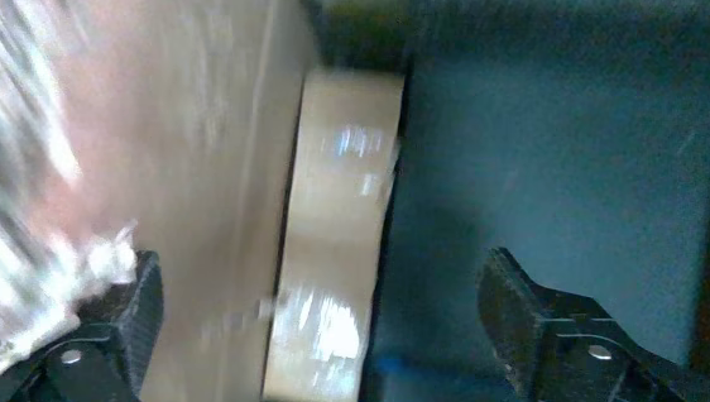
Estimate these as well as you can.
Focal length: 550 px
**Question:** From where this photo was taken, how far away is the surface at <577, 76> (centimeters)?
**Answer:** 32.1 cm

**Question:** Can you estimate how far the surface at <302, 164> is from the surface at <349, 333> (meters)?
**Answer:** 0.095 m

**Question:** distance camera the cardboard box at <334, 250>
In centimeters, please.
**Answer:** 29.9 cm

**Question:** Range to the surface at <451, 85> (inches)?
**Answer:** 12.9 in

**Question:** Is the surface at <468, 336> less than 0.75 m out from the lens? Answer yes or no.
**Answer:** yes

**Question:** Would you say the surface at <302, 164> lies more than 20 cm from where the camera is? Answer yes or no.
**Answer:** yes

